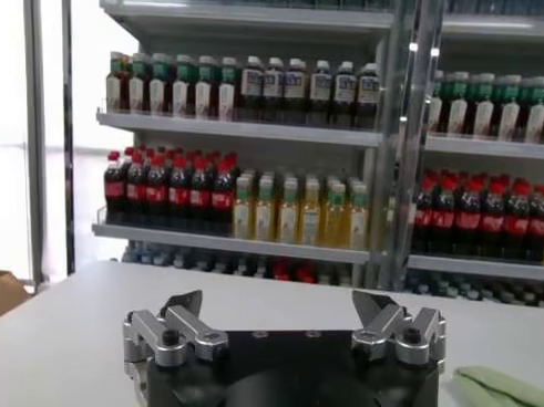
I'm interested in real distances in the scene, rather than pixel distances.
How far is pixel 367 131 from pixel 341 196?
0.708 ft

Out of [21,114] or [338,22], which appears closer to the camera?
[338,22]

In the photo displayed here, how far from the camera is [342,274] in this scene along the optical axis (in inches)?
52.37

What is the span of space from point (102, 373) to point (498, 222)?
45.03 inches

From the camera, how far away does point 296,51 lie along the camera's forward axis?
4.458ft

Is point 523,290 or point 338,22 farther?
point 523,290

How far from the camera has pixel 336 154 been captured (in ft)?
4.726

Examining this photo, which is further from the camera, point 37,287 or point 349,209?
point 37,287

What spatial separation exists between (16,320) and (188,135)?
3.511ft

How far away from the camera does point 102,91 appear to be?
1.687 meters

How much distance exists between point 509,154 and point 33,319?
1230 mm

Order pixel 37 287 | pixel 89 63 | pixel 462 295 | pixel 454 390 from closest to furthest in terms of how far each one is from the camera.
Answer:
pixel 454 390 < pixel 462 295 < pixel 89 63 < pixel 37 287

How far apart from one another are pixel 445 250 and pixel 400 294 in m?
0.570

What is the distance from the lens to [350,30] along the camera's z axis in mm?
1142

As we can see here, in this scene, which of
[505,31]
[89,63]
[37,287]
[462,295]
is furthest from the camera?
[37,287]

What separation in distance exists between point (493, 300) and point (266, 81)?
3.364 feet

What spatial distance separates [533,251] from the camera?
113.7 cm

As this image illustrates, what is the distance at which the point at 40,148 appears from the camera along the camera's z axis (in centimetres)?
183.9

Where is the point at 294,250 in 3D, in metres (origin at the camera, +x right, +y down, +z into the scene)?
(0.069, 0.148, 1.145)

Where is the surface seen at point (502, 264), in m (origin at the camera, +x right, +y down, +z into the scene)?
(0.697, 0.186, 1.112)

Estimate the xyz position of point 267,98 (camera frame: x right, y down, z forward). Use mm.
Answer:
(-15, -325, 1135)

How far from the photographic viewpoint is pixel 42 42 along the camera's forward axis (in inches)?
67.93

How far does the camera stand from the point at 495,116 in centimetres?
112.2
